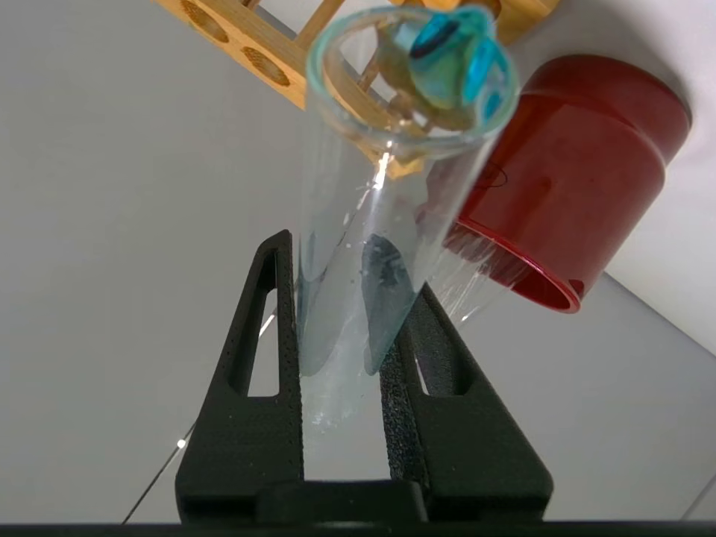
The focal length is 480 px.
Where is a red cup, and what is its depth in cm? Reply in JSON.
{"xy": [569, 183], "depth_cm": 18.6}
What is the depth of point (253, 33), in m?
0.169
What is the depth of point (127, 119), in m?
0.383
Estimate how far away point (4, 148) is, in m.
0.379
